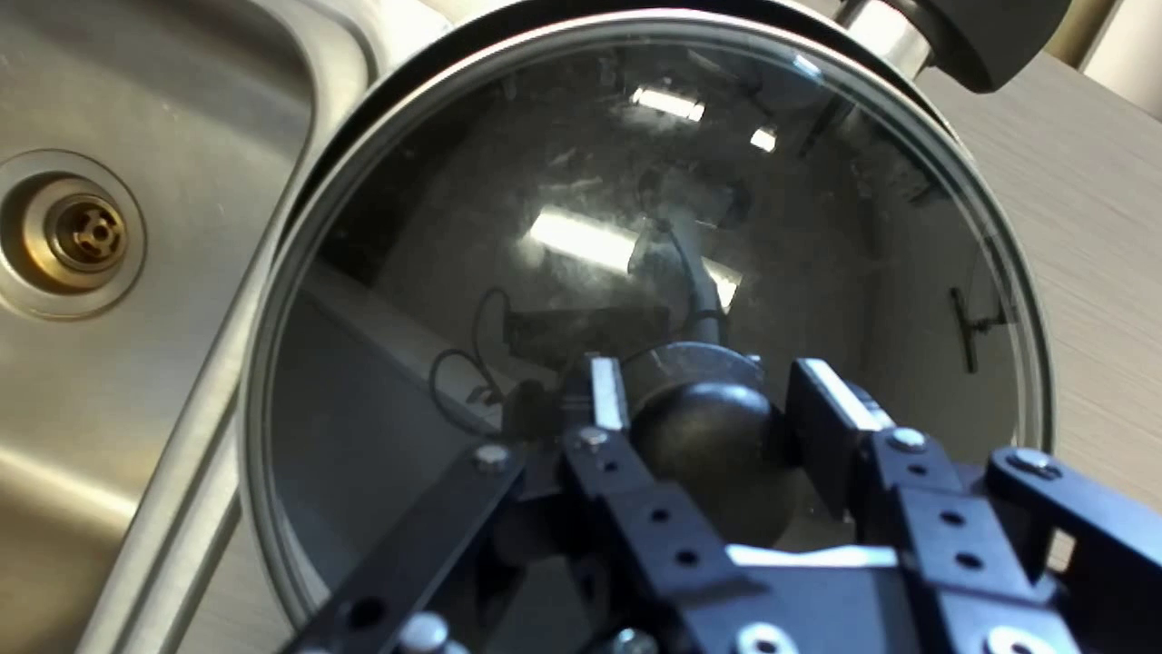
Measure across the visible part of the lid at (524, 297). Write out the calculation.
Actual size ≈ 23.8 cm
Endpoints: (254, 359), (987, 193)
Size in pixels = √((987 - 254)² + (359 - 193)²) = 752 px
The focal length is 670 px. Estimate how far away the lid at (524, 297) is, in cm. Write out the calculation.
Depth = focal length × actual size / size in pixels = 670 × 23.8 / 752 = 21.2 cm
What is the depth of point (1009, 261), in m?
0.21
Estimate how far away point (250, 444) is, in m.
0.21
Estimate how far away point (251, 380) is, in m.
0.21
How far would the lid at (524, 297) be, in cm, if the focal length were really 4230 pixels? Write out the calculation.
Depth = focal length × actual size / size in pixels = 4230 × 23.8 / 752 = 133.9 cm
